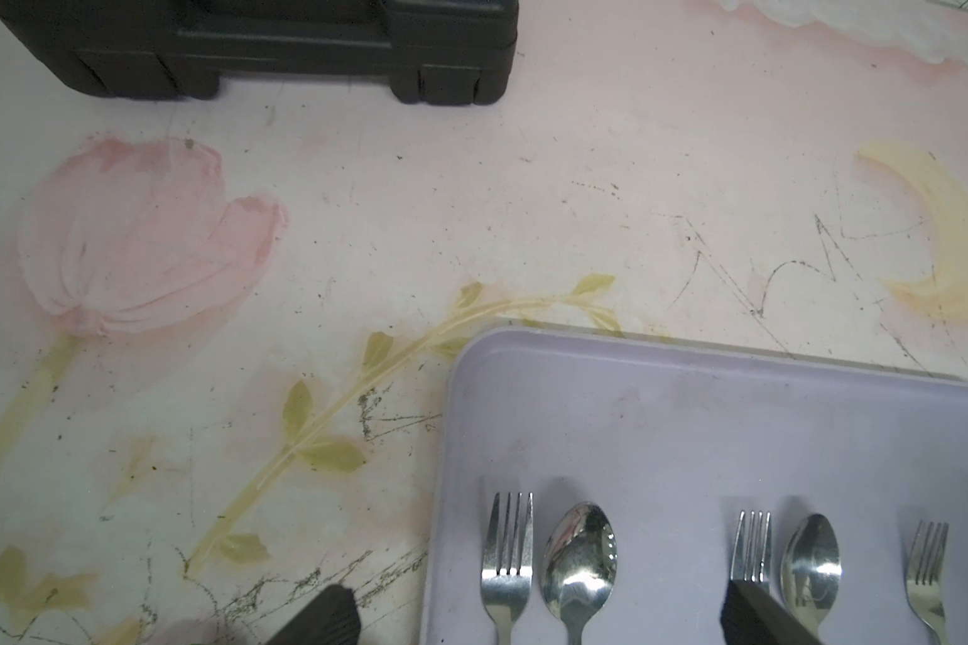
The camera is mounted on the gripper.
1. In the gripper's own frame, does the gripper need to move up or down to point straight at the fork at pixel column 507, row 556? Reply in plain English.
For pointing at the fork at pixel column 507, row 556, the required vertical shift in the gripper's frame is down.
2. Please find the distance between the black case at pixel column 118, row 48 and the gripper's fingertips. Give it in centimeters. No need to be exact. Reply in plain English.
Right now, the black case at pixel column 118, row 48 is 29 cm from the gripper tips.
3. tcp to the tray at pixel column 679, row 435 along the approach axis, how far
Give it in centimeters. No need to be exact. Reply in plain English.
Along the tool axis, the tray at pixel column 679, row 435 sits beyond the tool tip by 14 cm.
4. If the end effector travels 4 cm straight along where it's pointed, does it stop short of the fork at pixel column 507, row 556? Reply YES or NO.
YES
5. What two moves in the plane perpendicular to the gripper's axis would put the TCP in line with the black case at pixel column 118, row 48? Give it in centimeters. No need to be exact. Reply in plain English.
To center the black case at pixel column 118, row 48 on the tool axis, the gripper moves 20 cm left and 12 cm up.
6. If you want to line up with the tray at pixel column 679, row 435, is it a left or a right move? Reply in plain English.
Relative to the gripper, the tray at pixel column 679, row 435 is on the right.
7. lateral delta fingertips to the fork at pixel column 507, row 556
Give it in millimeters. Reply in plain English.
Centering the tool tip on the fork at pixel column 507, row 556 calls for a sideways translation of 16 mm left.
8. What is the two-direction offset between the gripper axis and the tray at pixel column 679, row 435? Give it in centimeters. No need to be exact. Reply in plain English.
In gripper coordinates, pointing the fingers straight at the tray at pixel column 679, row 435 calls for a shift of 8 cm right and 5 cm down.
